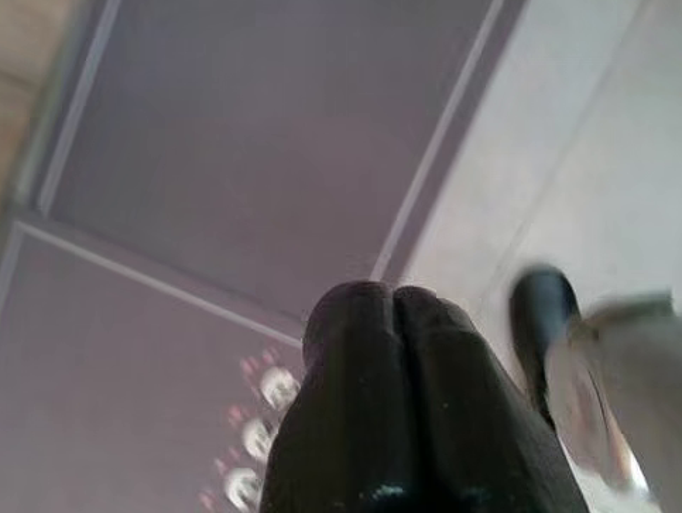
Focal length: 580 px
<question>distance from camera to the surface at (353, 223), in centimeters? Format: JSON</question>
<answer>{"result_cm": 61.5}</answer>
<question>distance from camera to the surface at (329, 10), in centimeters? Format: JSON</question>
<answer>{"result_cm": 61.2}</answer>
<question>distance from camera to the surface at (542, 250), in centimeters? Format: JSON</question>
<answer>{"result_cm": 59.6}</answer>
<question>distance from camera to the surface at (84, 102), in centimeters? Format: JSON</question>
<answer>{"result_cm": 66.0}</answer>
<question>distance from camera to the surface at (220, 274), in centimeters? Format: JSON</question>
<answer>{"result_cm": 63.2}</answer>
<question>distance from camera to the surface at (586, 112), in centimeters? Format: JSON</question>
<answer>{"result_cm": 58.4}</answer>
